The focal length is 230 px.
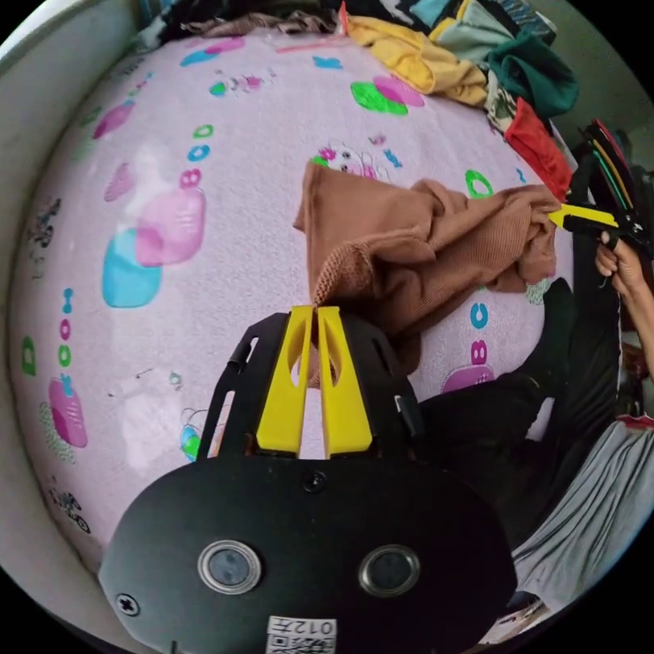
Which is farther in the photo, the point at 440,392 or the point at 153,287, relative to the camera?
the point at 440,392

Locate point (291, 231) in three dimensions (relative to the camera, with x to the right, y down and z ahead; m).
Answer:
(-0.050, -0.137, 0.305)

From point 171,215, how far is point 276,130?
242 mm

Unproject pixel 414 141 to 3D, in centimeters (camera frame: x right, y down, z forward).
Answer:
(18.9, -37.2, 34.9)

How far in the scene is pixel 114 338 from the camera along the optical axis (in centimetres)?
25.9

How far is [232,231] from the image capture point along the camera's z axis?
0.961 feet

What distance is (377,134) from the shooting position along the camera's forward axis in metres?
0.338

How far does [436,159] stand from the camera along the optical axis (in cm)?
35.5

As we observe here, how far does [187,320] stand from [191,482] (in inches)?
11.41

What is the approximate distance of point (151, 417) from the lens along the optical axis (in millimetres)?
268

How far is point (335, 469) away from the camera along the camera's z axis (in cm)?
5.3

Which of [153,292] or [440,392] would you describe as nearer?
[153,292]

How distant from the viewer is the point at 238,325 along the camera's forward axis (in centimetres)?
29.1

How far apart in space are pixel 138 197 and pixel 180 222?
12.0 cm

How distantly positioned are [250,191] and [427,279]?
0.964 ft

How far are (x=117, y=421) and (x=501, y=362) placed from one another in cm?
68.4

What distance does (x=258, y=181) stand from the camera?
0.301 metres

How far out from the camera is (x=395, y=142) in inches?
13.45

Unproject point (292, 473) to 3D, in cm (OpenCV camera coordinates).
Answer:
(-0.8, 3.8, 5.1)

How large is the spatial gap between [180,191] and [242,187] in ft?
0.360
